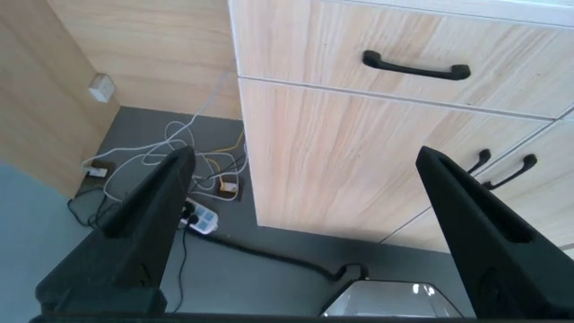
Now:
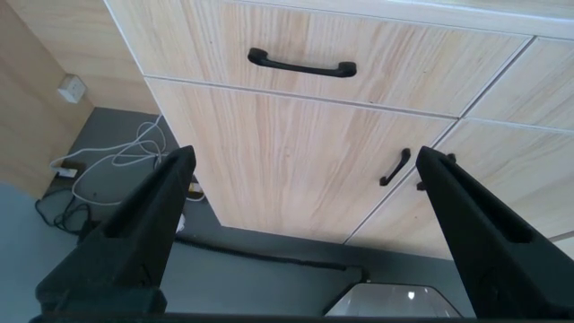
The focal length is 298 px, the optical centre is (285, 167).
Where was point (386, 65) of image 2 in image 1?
[500, 67]
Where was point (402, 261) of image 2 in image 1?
[436, 259]
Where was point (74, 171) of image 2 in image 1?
[105, 171]
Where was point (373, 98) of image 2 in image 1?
[473, 100]
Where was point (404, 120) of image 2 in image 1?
[495, 122]
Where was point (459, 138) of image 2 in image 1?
[546, 139]
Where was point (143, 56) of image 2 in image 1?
[247, 58]
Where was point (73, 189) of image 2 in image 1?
[104, 189]
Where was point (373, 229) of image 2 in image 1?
[418, 227]
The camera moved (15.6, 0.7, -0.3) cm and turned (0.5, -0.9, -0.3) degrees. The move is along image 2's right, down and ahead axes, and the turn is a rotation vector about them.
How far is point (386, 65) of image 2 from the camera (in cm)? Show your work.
Same point in image 1: (500, 67)
Lens distortion: small
Corrected for the turn = (500, 67) rotated by (-0.5, 0.9, 0.3) degrees = (507, 70)
Shift in x = 507 - 386 = 121 px
Pixels from centre = 507 - 285 = 222 px
Depth = (focal length · move right - pixels from centre · move ahead) / shift = (298 · 15.6 - 222 · (-0.3)) / 121 = (4648.8 - (-66.6)) / 121 = 4715.4 / 121 = 39.0 cm
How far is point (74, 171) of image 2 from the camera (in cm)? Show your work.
Same point in image 1: (105, 171)
Lens distortion: small
Corrected for the turn = (105, 171) rotated by (-0.5, 0.9, 0.3) degrees = (111, 173)
Shift in x = 111 - 74 = 37 px
Pixels from centre = 111 - 285 = -174 px
Depth = (focal length · move right - pixels from centre · move ahead) / shift = (298 · 15.6 - (-174) · (-0.3)) / 37 = (4648.8 - 52.2) / 37 = 4596.6 / 37 = 124.2 cm
